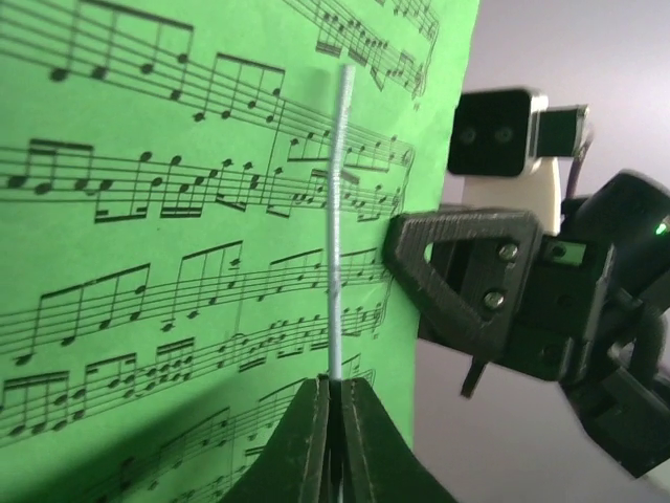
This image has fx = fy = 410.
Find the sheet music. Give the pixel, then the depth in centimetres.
column 157, row 210, 7 cm

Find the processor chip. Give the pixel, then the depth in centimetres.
No processor chip in view, so I can't say.

